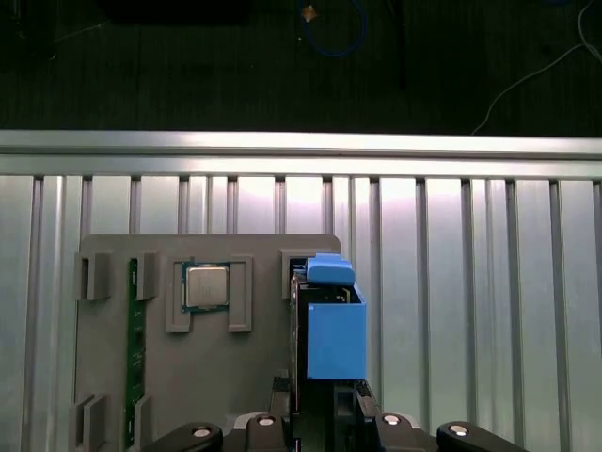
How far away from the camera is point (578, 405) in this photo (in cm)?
30.9

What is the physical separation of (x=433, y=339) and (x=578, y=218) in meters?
0.166

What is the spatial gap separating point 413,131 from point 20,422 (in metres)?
1.120

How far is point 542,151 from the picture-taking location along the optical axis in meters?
0.320

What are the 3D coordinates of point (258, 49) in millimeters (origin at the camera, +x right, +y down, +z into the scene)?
(-131, -549, 1125)

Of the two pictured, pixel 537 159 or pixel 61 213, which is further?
pixel 537 159

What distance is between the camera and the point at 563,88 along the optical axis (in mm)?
1183

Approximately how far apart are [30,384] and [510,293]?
0.396 metres

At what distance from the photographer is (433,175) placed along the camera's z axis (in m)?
0.317

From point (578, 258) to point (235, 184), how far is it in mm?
300

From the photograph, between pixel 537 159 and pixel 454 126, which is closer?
pixel 537 159

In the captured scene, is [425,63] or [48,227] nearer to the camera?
[48,227]

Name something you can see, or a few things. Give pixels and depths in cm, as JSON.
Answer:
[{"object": "processor chip", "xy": [205, 285], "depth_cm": 28.4}, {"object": "memory stick", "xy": [136, 349], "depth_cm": 27.4}, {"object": "disk", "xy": [334, 330], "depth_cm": 12.5}]

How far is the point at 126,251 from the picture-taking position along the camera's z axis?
0.291m

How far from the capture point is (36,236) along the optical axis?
297 mm

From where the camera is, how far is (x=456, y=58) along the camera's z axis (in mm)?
1167

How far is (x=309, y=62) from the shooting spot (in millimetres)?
1131

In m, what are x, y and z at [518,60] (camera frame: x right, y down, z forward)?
(0.698, -0.543, 1.180)
